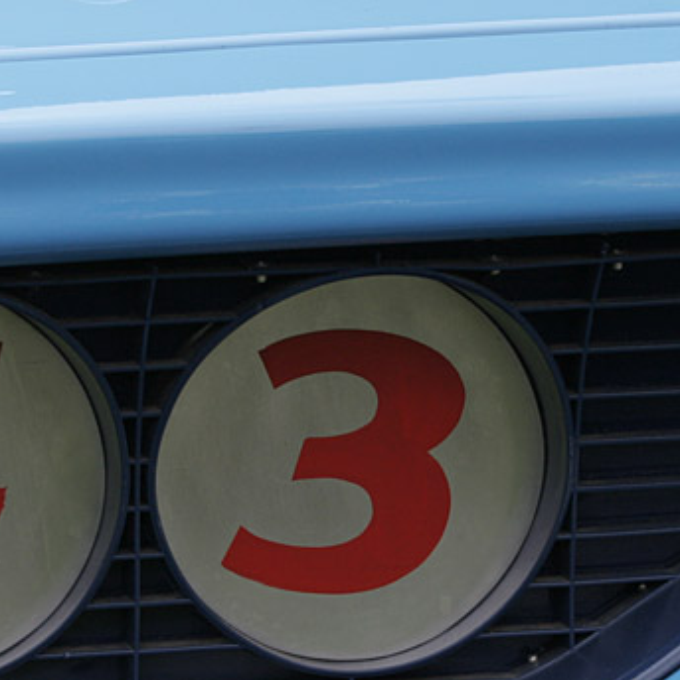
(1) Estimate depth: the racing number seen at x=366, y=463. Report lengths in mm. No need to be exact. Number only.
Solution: 952
